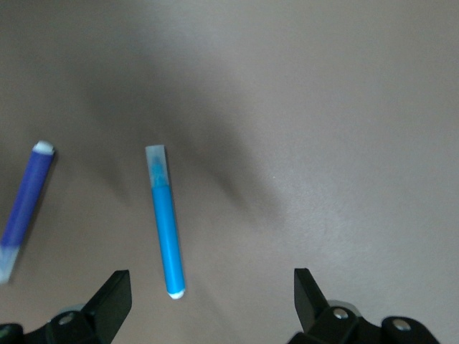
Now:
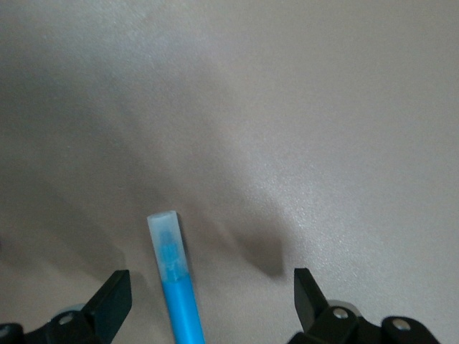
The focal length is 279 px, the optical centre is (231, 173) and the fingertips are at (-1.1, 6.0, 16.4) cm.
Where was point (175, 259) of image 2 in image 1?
[160, 173]
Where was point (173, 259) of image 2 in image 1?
[159, 173]
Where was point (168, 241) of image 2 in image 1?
[156, 162]
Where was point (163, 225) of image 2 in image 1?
[155, 152]
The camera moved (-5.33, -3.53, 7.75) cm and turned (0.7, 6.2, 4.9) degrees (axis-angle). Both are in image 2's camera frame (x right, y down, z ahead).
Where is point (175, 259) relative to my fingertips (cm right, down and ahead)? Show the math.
Same point in image 1: (160, 173)
Lens distortion: small
Corrected for the turn = (160, 173) rotated by (-0.7, -6.2, -4.9) degrees = (127, 184)
Disparity in y = 184 - 259 = -75 px
Pixels from centre = 184 - 173 = 11 px
Depth = (focal length * move down - pixels from centre * move ahead) / disparity = (279 * (-3.53) - 11 * 7.75) / (-75) = (-984.87 - 85.25) / (-75) = -1070.12 / (-75) = 14.3 cm
Right of the camera = (x - centre x) * depth / focal length = (175 - 231) * 14.3 / 279 = -2.9 cm
Down from the camera = (y - centre y) * depth / focal length = (259 - 173) * 14.3 / 279 = 4.4 cm
Offset = (right, down, depth) - fingertips = (-2.9, 4.4, 14.3) - (-1.1, 6.0, 16.4) = (-1.8, -1.6, -2.1) cm
Between the fingers? maybe
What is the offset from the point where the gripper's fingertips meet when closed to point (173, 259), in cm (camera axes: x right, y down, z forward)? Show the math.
Same point in image 1: (159, 173)
Lens distortion: small
Corrected for the turn = (159, 173) rotated by (-0.7, -6.2, -4.9) degrees = (126, 184)
Disparity in y = 184 - 259 = -75 px
Pixels from centre = 184 - 173 = 11 px
Depth = (focal length * move down - pixels from centre * move ahead) / disparity = (279 * (-3.53) - 11 * 7.75) / (-75) = (-984.87 - 85.25) / (-75) = -1070.12 / (-75) = 14.3 cm
Right of the camera = (x - centre x) * depth / focal length = (173 - 231) * 14.3 / 279 = -3.0 cm
Down from the camera = (y - centre y) * depth / focal length = (259 - 173) * 14.3 / 279 = 4.4 cm
Offset = (right, down, depth) - fingertips = (-3.0, 4.4, 14.3) - (-1.1, 6.0, 16.4) = (-1.9, -1.6, -2.1) cm
Between the fingers? maybe
